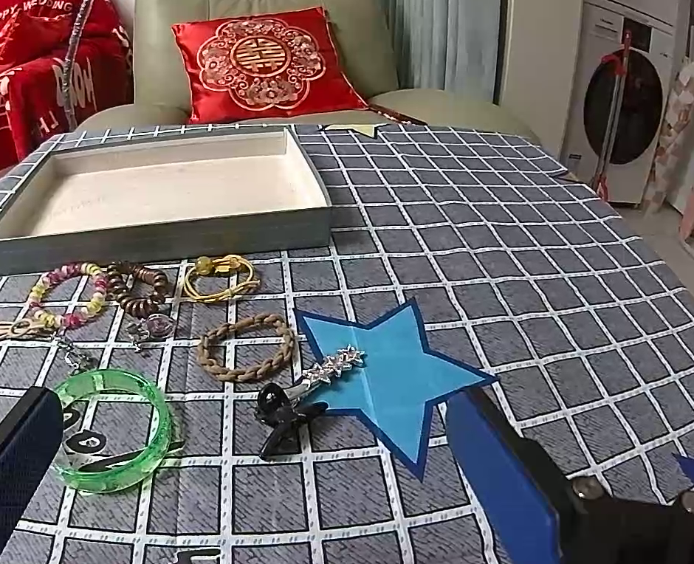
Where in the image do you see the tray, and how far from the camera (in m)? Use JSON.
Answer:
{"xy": [160, 238], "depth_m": 0.320}

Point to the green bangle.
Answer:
[117, 430]

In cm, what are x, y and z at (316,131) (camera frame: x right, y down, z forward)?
(-3.8, -20.7, 60.4)

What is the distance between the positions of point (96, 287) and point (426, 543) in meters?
0.270

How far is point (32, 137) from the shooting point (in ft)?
2.661

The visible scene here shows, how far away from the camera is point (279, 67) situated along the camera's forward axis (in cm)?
98.1

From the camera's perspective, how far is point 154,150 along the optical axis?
0.472 m

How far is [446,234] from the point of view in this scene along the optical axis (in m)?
0.401

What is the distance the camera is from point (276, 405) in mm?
222

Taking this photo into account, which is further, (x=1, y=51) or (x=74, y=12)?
(x=74, y=12)

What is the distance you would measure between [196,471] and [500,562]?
152 millimetres

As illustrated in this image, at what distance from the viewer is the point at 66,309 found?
27.6 centimetres

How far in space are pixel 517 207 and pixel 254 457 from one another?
377mm

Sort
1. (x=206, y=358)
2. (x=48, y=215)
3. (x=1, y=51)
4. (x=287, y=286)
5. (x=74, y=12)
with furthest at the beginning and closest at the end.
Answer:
(x=74, y=12), (x=1, y=51), (x=48, y=215), (x=287, y=286), (x=206, y=358)

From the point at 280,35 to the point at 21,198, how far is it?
868mm

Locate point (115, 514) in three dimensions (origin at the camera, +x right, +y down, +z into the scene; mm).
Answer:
(-101, 111, 171)

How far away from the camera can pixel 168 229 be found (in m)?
0.317

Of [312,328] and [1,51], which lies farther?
[1,51]

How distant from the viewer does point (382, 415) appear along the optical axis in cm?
24.0
